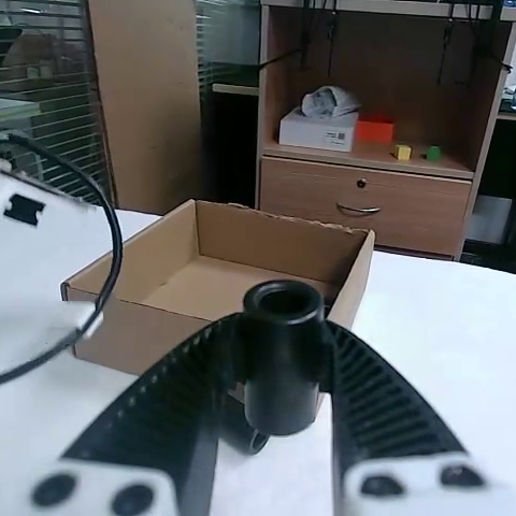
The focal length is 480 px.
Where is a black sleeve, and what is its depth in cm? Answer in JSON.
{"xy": [285, 367], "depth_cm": 13.0}
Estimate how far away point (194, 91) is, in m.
1.89
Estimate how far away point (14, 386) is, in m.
0.31
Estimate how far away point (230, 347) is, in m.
0.13
